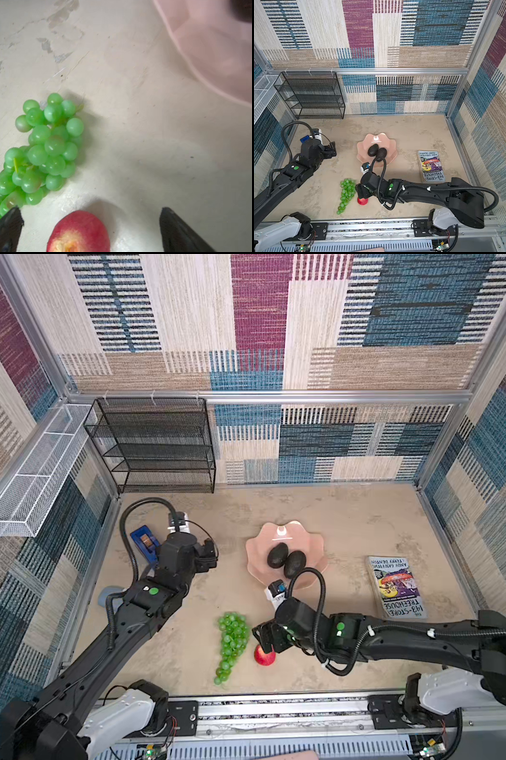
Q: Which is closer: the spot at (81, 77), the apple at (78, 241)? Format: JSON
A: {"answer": "apple at (78, 241)"}
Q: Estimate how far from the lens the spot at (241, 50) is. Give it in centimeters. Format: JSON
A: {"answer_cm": 18.6}
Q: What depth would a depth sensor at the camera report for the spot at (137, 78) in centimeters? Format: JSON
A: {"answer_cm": 20.3}
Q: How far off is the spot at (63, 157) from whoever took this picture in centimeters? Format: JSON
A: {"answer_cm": 14.9}
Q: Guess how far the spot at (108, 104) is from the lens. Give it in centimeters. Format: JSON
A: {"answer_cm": 19.9}
